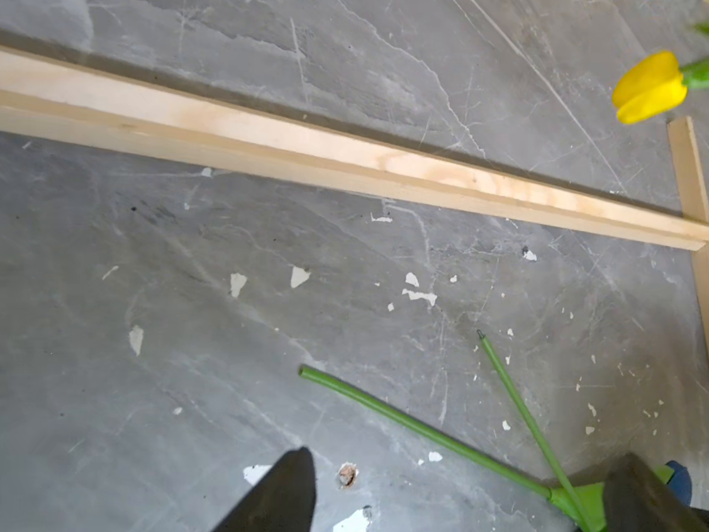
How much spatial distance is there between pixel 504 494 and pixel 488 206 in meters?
0.167

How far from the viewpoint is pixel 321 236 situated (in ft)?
0.791

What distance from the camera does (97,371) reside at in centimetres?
19.9

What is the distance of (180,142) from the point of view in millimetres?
202

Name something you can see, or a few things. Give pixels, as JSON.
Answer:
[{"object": "yellow tulip", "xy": [650, 87]}]

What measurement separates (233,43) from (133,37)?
4.4cm

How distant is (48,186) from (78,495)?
113 millimetres

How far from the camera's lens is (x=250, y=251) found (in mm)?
227

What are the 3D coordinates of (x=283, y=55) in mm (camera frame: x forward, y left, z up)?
(252, 38, 114)

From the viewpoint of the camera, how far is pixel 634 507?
0.242 ft

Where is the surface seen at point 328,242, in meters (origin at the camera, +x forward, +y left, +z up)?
(0.242, 0.012, 0.013)

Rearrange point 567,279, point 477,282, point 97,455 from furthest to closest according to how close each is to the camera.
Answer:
point 567,279
point 477,282
point 97,455

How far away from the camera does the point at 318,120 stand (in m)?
0.253

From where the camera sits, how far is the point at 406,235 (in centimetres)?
26.0

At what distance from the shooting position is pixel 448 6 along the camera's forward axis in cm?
31.0

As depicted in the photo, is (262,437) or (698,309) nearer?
(262,437)

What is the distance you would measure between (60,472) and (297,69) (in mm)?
203

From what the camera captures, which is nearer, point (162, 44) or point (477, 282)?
point (162, 44)
